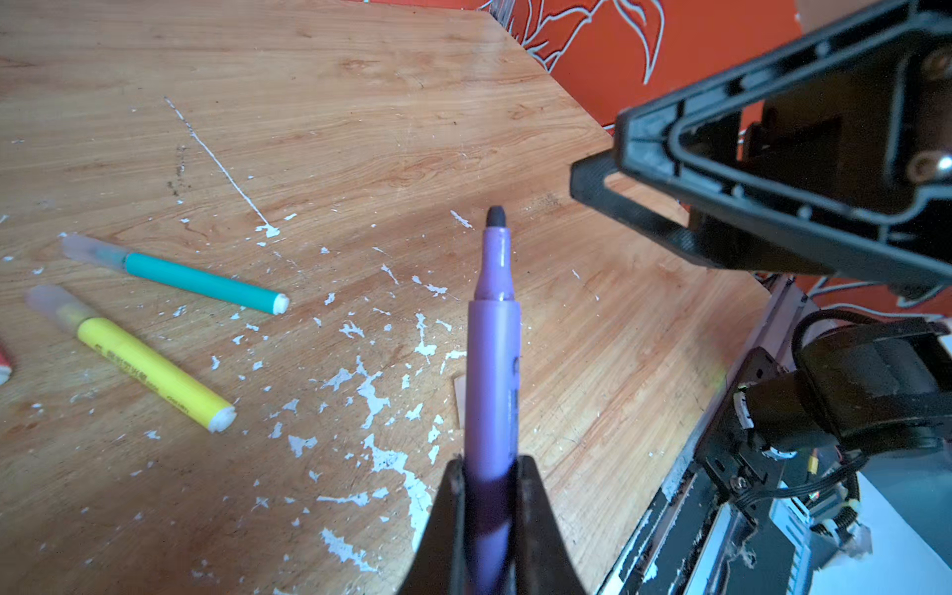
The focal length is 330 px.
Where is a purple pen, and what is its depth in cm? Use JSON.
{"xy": [491, 449], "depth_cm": 7.9}
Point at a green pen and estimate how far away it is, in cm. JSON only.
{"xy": [120, 261], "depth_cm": 21.9}
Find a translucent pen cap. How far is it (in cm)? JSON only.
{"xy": [90, 251], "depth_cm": 21.8}
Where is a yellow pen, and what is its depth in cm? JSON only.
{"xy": [137, 354], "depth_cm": 19.5}
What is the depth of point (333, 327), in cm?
25.5
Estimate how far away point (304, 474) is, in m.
0.204
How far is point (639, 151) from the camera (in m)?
0.091
